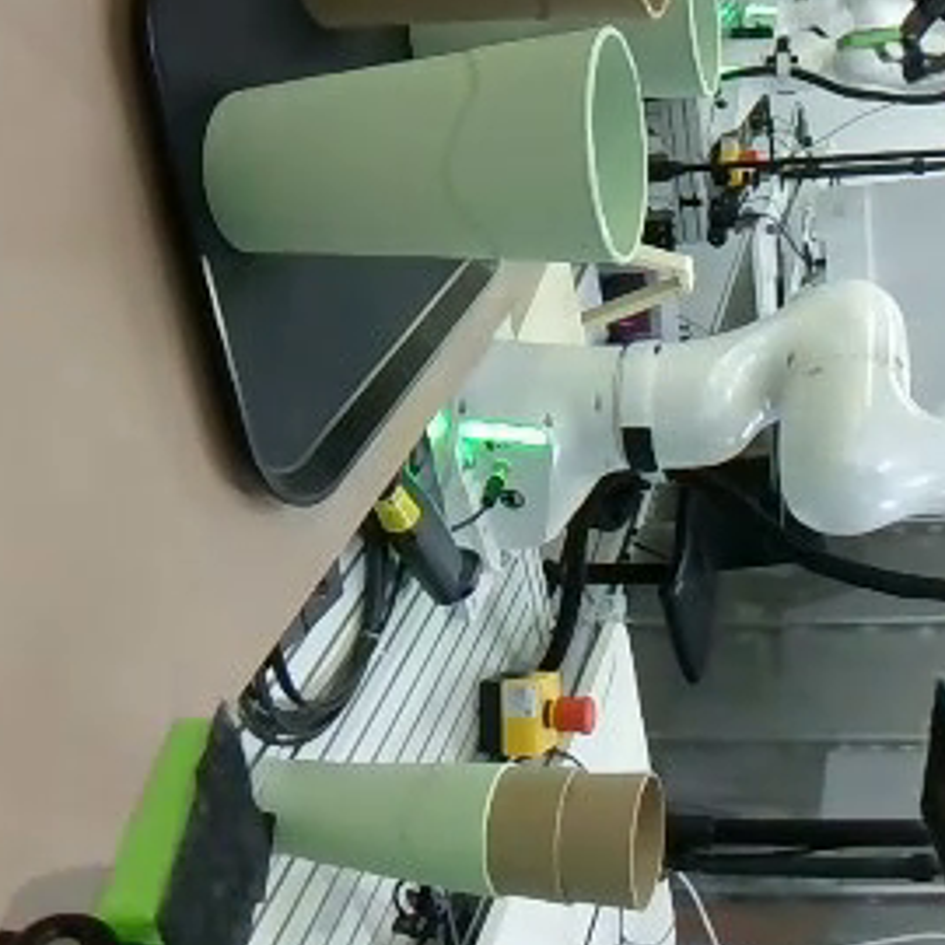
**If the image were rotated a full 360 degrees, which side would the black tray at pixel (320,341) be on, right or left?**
Left

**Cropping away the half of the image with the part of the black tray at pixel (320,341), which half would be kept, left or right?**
Right

